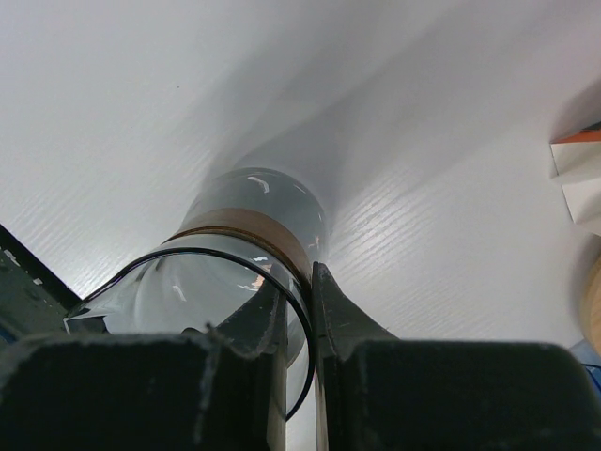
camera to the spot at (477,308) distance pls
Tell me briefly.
Looks like 251 mm.
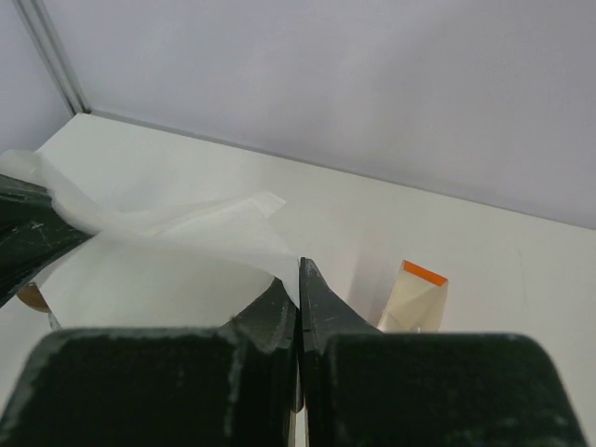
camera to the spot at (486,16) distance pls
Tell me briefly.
Looks like 444 mm.
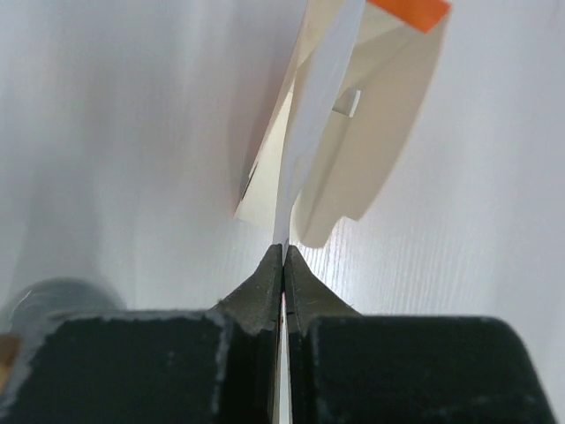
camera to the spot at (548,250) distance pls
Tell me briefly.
Looks like 298 mm.
